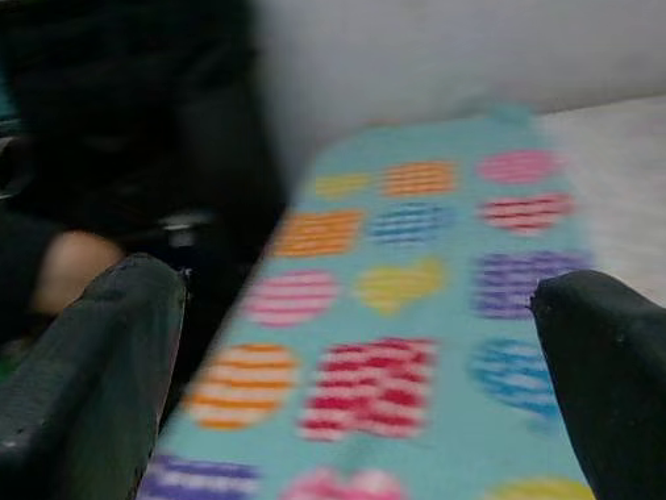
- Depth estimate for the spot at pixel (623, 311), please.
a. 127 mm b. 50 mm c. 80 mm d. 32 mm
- c. 80 mm
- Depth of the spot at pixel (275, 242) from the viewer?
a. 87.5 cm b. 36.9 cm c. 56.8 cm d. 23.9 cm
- a. 87.5 cm
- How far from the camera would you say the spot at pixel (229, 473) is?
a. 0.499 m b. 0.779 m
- a. 0.499 m
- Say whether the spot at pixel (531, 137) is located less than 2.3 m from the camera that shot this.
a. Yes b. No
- a. Yes
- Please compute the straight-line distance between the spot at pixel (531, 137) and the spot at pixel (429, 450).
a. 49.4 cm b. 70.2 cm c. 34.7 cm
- b. 70.2 cm
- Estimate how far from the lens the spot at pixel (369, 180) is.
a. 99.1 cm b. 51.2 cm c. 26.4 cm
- a. 99.1 cm
